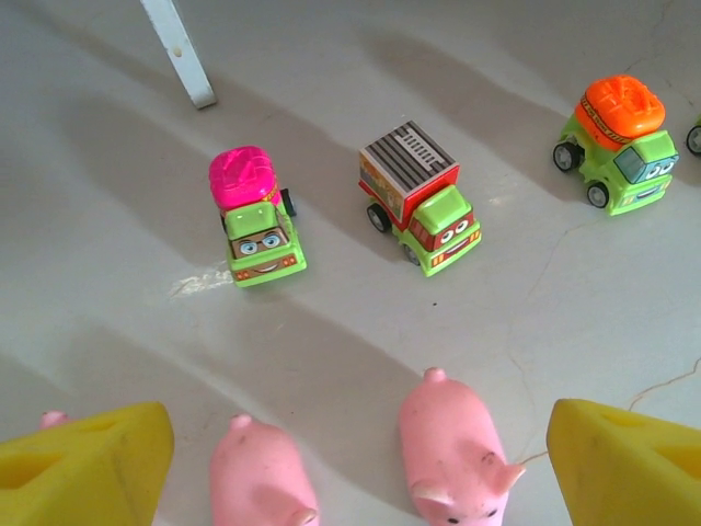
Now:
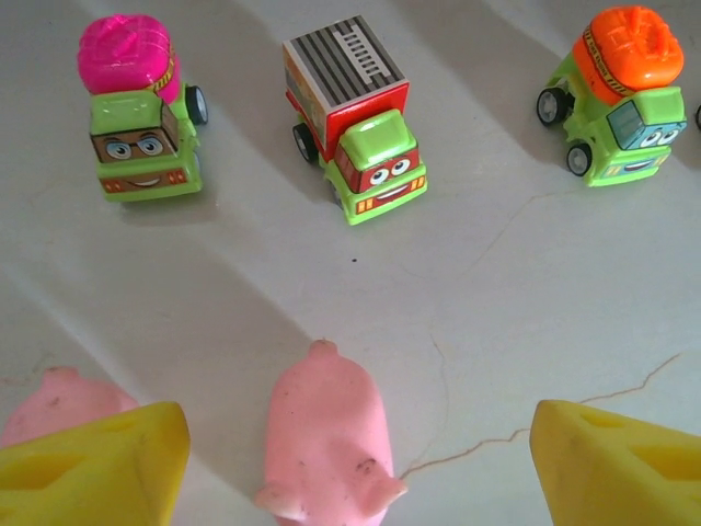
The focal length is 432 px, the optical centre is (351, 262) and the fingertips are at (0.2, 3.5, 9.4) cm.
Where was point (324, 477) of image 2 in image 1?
[459, 469]
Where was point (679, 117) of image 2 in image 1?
[672, 153]
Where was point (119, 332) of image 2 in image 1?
[262, 388]
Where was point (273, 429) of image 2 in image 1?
[409, 440]
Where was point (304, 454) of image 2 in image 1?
[440, 455]
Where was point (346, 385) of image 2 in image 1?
[460, 398]
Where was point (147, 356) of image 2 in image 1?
[287, 403]
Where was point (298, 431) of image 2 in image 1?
[431, 438]
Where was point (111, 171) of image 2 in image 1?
[242, 264]
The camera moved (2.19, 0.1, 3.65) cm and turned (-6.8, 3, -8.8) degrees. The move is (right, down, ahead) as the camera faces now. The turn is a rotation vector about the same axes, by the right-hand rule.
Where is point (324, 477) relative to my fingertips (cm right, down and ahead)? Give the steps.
Same point in image 1: (459, 469)
Lens distortion: small
Corrected for the turn = (459, 469) rotated by (6.8, -3, 8.8) degrees = (404, 419)
Disparity in x = 404 − 324 = 80 px
Pixels from centre = 404 − 351 = 53 px
Depth = (focal length × move right − pixels from centre × move ahead) ÷ disparity = (432 × 2.19 − 53 × 3.65) ÷ 80 = (946.08 − 193.45) ÷ 80 = 752.63 ÷ 80 = 9.4 cm
Right of the camera = (x − centre x) × depth ÷ focal length = (324 − 351) × 9.4 ÷ 432 = -0.6 cm
Down from the camera = (y − centre y) × depth ÷ focal length = (477 − 262) × 9.4 ÷ 432 = 4.7 cm
From the fingertips = (right, down, depth) − fingertips = (-0.6, 4.7, 9.4) − (0.2, 3.5, 9.4) = (-0.8, 1.2, 0.0) cm
Is that point where the fingertips would close? maybe
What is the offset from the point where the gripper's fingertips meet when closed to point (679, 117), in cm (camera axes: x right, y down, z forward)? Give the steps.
Same point in image 1: (672, 153)
Lens distortion: small
Corrected for the turn = (672, 153) rotated by (6.8, -3, 8.8) degrees = (664, 151)
Disparity in y = 151 − 117 = 34 px
Pixels from centre = 151 − 262 = -111 px
Depth = (focal length × move down − pixels from centre × move ahead) ÷ disparity = (432 × 0.1 − (-111) × 3.65) ÷ 34 = (43.2 − (-405.15)) ÷ 34 = 448.35 ÷ 34 = 13.2 cm
Right of the camera ≈ 10.2 cm
Down from the camera ≈ -4.5 cm
From the fingertips = (right, down, depth) − fingertips = (10.2, -4.5, 13.2) − (0.2, 3.5, 9.4) = (10.0, -8.0, 3.8) cm
Is that point where the fingertips would close? no
